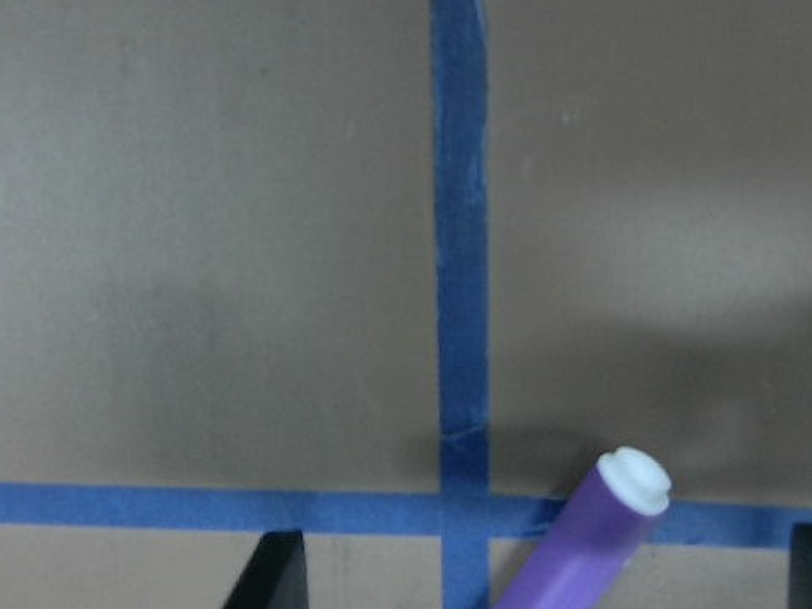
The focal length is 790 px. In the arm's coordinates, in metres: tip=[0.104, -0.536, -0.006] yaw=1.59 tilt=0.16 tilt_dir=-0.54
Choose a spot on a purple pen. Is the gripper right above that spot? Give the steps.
Purple pen: pixel (616, 508)
Going straight down, the gripper lands at: (542, 543)
Error right in the image ≈ 0.013 m
Error up in the image ≈ 0.015 m
Image right, in the arm's axes = (cos(yaw), sin(yaw)) = (cos(1.59), sin(1.59)) = (-0.019, 1.000)
Image up, in the arm's axes = (-sin(yaw), cos(yaw)) = (-1.000, -0.019)
Move = error right · image right + error up · image up = 0.013 · (-0.019, 1.000) + 0.015 · (-1.000, -0.019) = (-0.015, 0.013) m
Goal = tip + move = (0.104, -0.536) + (-0.015, 0.013) = (0.089, -0.523) m
Distance to move = √((-0.015)² + 0.013²) = 0.01985 m
Lined up (within 0.02 m)? 0.01985 < 0.02, so yes
